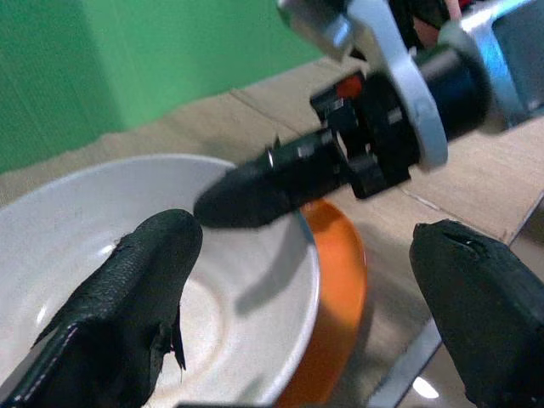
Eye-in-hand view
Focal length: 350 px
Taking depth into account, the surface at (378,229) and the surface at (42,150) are 12.4 in apart.
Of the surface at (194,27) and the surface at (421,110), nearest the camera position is the surface at (421,110).
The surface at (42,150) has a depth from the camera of 12.8 in.
